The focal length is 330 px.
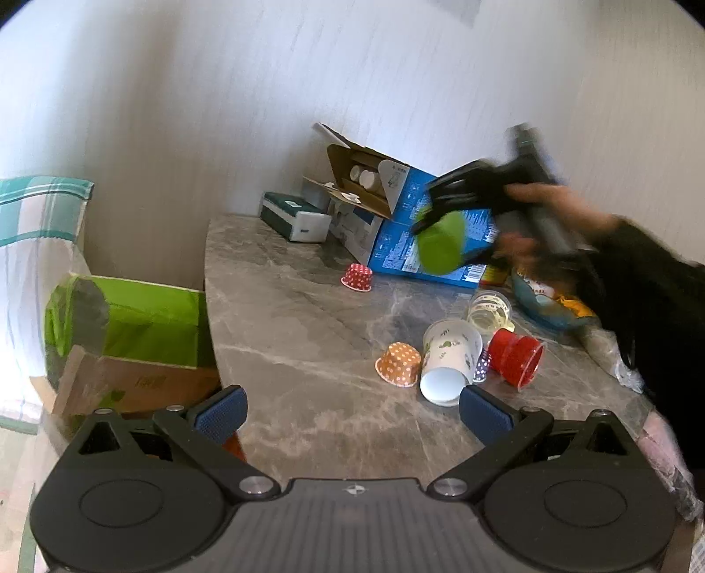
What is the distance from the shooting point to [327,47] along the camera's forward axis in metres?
0.551

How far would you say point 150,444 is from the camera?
78mm

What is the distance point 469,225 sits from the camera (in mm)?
639

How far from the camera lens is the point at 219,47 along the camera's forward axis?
18.20 inches

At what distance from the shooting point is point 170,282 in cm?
70.2

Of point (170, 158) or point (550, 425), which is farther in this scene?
point (170, 158)

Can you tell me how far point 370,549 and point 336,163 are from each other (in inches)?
30.03

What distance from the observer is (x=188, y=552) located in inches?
1.44

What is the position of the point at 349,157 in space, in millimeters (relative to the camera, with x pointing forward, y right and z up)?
(697, -6, 351)

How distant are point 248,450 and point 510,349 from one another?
1.113ft

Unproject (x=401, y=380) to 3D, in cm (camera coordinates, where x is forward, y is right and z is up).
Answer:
(34.0, 5.2, -7.4)

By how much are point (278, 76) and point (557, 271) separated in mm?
644

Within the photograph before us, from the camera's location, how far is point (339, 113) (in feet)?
2.156

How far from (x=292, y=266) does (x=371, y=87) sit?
0.491m

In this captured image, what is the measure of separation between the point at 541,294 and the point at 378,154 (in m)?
0.456

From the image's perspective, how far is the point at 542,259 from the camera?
0.883 ft

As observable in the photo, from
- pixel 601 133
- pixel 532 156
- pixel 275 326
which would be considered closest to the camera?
pixel 532 156

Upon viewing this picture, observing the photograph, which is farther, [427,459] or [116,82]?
[116,82]

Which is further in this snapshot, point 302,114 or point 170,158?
point 302,114

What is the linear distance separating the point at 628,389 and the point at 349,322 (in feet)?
2.211

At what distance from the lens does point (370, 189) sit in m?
0.621

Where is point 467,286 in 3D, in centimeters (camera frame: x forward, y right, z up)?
(73.8, 27.0, 5.7)

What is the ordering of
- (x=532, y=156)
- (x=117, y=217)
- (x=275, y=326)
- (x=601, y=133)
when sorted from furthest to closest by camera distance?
1. (x=601, y=133)
2. (x=117, y=217)
3. (x=275, y=326)
4. (x=532, y=156)
